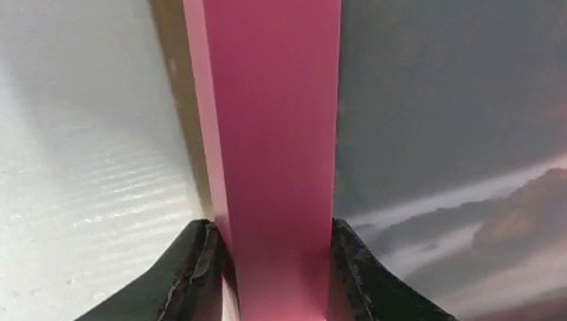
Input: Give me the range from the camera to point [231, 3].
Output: Looks like 0.096 metres.
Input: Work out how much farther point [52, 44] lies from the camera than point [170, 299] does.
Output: My estimate is 0.038 metres.
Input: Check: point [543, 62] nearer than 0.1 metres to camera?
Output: Nope
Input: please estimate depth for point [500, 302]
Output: Estimated at 0.253 metres.
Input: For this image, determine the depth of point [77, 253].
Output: 0.176 metres from the camera.
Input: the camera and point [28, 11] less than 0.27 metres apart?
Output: Yep
